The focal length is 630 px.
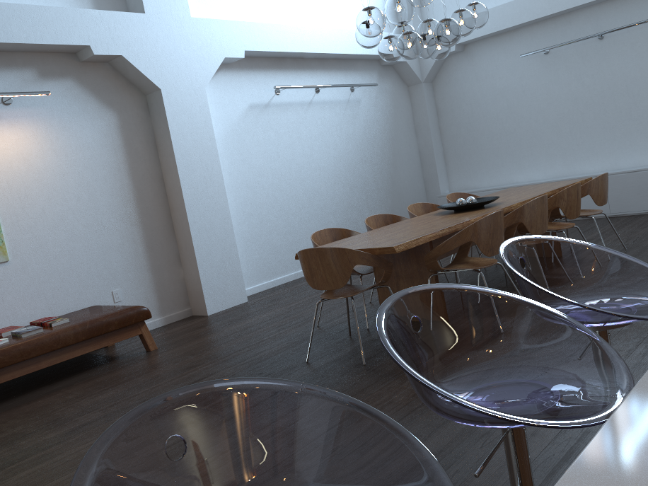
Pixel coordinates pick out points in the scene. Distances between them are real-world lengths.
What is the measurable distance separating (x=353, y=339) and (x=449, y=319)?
350 cm

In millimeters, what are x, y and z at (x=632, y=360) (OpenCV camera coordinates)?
(1709, 651, 3458)

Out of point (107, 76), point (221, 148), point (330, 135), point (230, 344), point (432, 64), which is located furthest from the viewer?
point (432, 64)

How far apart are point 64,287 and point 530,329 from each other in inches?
222

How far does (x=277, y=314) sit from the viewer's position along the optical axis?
21.2 feet

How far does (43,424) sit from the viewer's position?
4.30 meters

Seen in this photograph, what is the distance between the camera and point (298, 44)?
27.7 ft

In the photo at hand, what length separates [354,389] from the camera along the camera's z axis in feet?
12.6

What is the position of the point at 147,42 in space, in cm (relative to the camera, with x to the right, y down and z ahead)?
(-189, -214, 673)

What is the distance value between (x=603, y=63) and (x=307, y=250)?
6.64 metres

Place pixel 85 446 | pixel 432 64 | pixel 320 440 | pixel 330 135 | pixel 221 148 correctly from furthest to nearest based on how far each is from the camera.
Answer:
pixel 432 64 > pixel 330 135 > pixel 221 148 > pixel 85 446 > pixel 320 440

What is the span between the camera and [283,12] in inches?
342

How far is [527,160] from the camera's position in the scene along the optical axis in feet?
32.6

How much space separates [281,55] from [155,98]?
220 cm

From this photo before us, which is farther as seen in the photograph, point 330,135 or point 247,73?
point 330,135

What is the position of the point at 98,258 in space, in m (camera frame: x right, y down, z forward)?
(-2.32, 0.16, 6.50)

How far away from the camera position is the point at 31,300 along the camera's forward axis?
5.98 metres

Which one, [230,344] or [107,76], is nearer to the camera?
[230,344]

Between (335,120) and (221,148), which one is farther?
(335,120)

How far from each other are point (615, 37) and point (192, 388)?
30.7 ft

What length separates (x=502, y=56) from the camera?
9.87 metres

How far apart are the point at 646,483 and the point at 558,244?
4.26 feet

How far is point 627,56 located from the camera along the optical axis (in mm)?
8677
